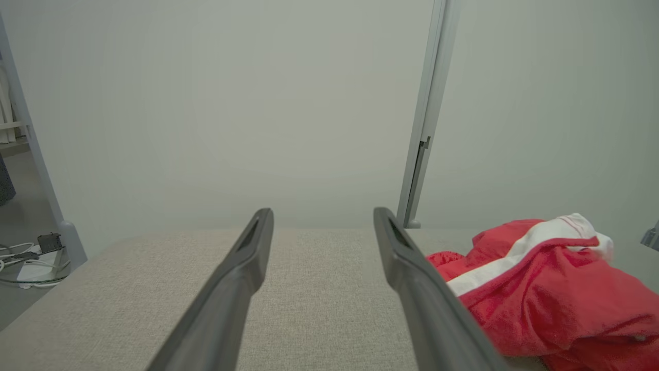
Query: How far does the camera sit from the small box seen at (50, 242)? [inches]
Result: 33.7 inches
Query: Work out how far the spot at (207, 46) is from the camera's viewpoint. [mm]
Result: 557 millimeters
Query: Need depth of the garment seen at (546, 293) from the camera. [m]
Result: 0.201 meters
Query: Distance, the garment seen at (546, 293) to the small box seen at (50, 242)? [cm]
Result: 135.1 centimeters
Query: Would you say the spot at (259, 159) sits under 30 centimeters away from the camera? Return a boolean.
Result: False
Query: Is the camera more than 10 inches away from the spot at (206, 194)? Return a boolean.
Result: True
